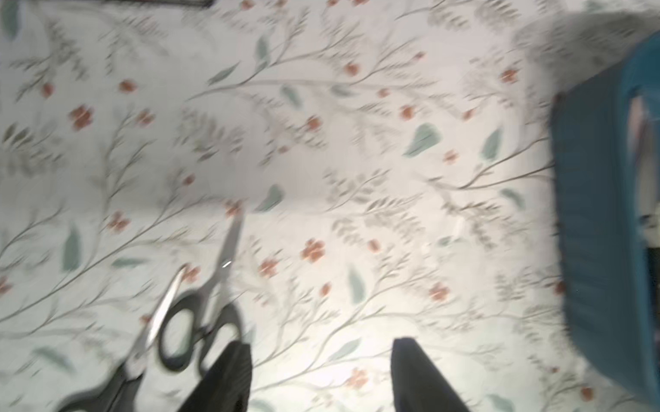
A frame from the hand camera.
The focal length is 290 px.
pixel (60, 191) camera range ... 20.3 cm.
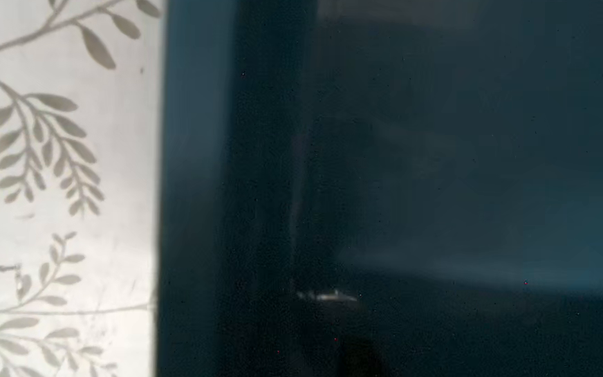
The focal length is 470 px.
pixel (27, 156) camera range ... 11.0 cm.
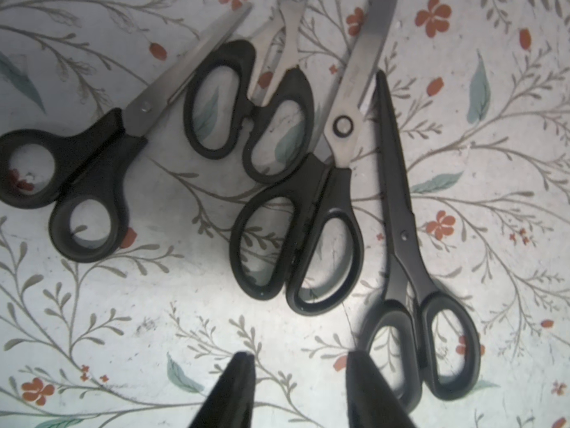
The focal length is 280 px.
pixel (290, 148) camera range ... 13.6 cm.
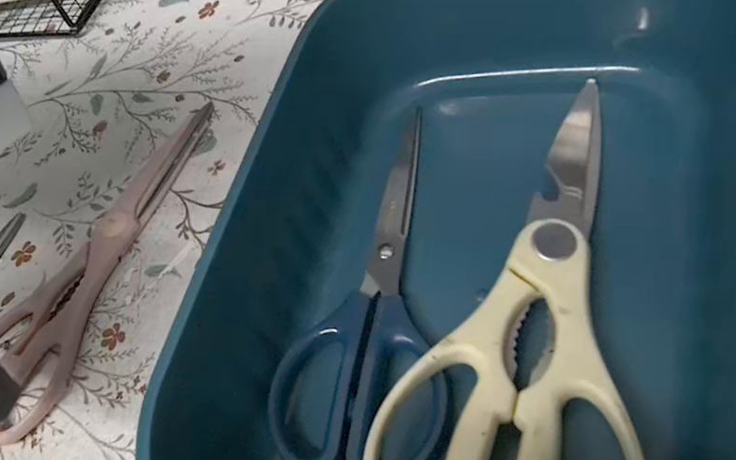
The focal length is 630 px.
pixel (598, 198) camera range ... 26.2 cm.
